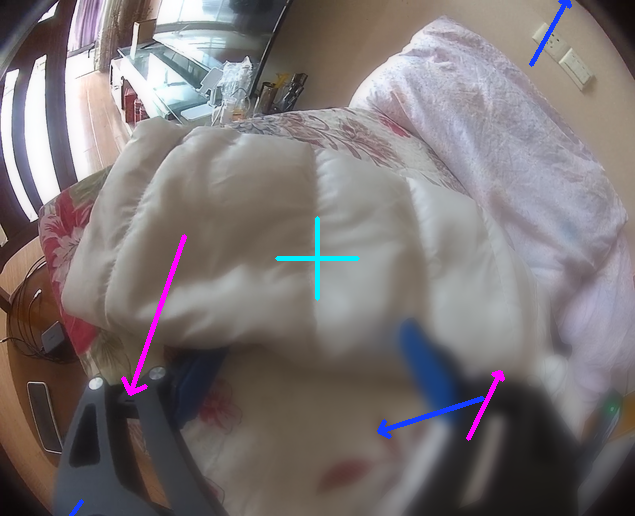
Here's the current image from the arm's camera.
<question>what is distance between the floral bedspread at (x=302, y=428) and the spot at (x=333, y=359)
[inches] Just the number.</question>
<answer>1.8</answer>
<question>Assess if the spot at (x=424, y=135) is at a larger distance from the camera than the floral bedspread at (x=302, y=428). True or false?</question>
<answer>true</answer>
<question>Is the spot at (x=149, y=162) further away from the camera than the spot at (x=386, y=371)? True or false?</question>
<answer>false</answer>
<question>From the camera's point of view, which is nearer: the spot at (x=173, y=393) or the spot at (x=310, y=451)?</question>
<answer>spot at (x=173, y=393)</answer>
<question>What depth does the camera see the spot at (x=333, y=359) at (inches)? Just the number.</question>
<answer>4.4</answer>
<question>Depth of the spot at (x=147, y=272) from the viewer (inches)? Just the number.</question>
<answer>3.4</answer>
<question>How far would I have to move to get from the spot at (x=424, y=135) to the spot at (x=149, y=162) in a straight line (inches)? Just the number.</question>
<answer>16.8</answer>
